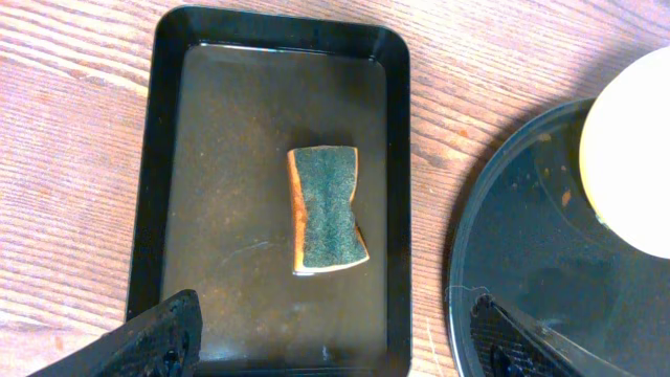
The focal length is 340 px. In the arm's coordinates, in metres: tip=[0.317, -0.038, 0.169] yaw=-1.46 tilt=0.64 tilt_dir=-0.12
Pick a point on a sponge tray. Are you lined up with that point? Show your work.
Sponge tray: pixel (172, 157)
Going straight down, the gripper lands at: (299, 269)
Error right in the image ≈ -0.100 m
Error up in the image ≈ 0.083 m
Image right, in the arm's axes = (cos(yaw), sin(yaw)) = (cos(-1.46), sin(-1.46)) = (0.111, -0.994)
Image up, in the arm's axes = (-sin(yaw), cos(yaw)) = (0.994, 0.111)
Move = error right × image right + error up × image up = -0.100 × (0.111, -0.994) + 0.083 × (0.994, 0.111) = (0.071, 0.109) m
Target = tip + move = (0.317, -0.038) + (0.071, 0.109) = (0.388, 0.071) m
Distance to move = √(0.071² + 0.109²) = 0.130 m
Lined up (within 0.02 m)? 0.130 ≥ 0.02, so no
